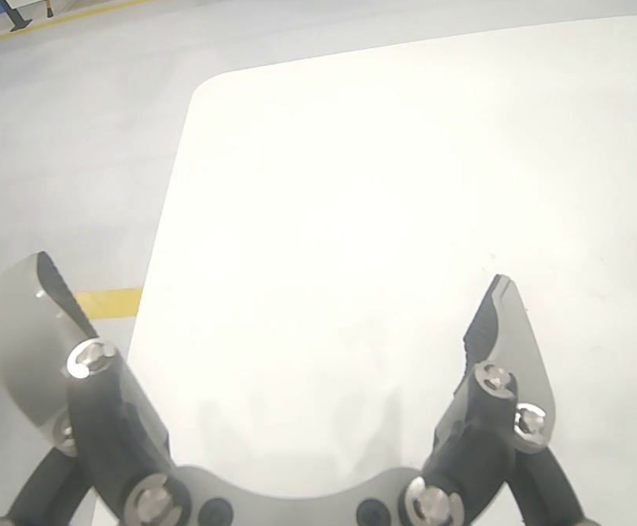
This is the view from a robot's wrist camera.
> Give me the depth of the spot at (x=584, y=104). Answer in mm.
about 406 mm
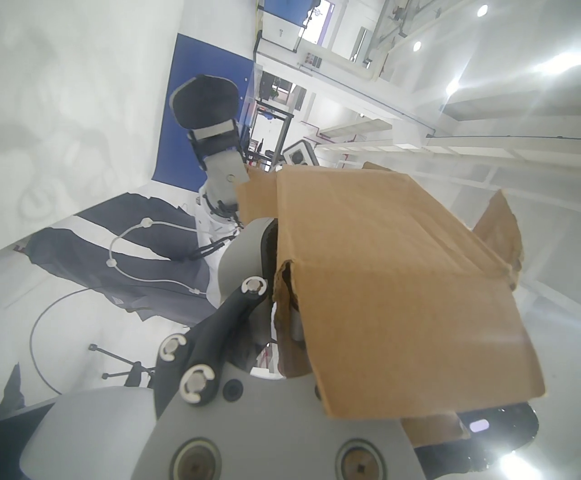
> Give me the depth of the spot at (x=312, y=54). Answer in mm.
about 5139 mm
